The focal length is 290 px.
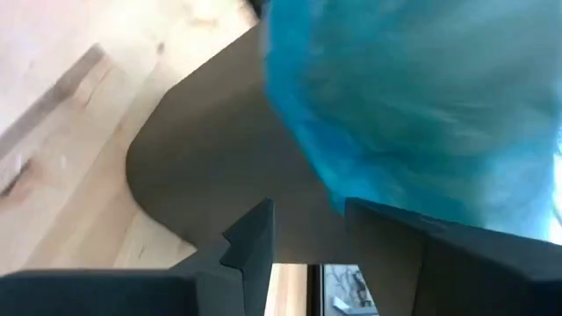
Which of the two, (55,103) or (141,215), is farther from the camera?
(141,215)

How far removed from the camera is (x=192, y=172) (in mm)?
174

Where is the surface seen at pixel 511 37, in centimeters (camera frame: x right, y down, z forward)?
(7.3, -3.9, 8.9)

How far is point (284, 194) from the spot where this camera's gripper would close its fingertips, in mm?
45

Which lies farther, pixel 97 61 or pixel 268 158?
pixel 97 61

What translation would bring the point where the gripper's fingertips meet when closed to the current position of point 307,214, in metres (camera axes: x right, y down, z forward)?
(0.004, 0.012, 0.048)

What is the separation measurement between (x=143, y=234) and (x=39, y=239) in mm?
63

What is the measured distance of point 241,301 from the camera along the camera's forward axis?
0.064m

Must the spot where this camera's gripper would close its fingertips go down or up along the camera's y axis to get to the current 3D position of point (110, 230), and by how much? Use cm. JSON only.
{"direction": "down", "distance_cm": 2.8}

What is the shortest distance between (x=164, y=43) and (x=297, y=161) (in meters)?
0.226

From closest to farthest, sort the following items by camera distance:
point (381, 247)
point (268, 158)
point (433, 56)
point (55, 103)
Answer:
point (381, 247)
point (433, 56)
point (268, 158)
point (55, 103)

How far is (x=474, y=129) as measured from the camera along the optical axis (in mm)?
98

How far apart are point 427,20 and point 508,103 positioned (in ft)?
0.129

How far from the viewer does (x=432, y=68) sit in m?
0.098

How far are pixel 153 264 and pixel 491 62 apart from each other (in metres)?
0.228

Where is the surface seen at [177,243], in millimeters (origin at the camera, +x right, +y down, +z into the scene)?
(-85, 68, 232)

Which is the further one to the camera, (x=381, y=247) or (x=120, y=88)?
(x=120, y=88)

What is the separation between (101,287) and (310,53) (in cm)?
9.9

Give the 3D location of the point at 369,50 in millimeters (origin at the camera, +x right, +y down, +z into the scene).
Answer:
(31, -39, 101)

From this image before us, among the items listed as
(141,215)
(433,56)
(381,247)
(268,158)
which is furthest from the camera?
(141,215)

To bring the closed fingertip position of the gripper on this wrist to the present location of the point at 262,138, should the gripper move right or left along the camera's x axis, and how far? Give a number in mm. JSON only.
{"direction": "left", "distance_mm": 21}

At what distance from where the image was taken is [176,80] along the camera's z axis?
285 mm

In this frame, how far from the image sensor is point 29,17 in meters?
0.181

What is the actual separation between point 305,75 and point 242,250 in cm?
7.2

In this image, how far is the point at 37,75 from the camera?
0.175m

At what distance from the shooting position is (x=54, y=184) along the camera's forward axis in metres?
0.167

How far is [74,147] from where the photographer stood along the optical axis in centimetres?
18.3
